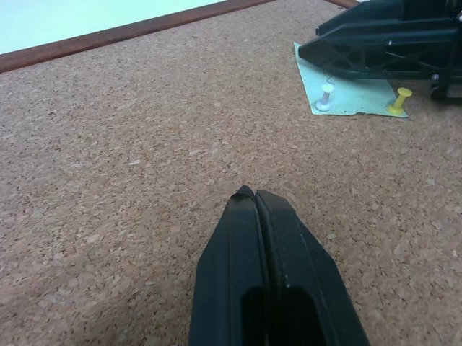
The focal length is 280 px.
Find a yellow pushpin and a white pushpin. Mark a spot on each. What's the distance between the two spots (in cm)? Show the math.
Yellow pushpin: at (395, 109), depth ≈ 14.6 cm
White pushpin: at (323, 104), depth ≈ 14.4 cm
Offset across the image ≈ 3.9 cm
Depth offset = 14.6 − 14.4 = 0.2 cm
Total distance = √(offset across the image² + depth offset²) = √(3.9² + 0.2²) = 3.9 cm
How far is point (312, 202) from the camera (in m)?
0.107
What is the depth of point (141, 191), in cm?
10.6
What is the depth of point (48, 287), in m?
0.082
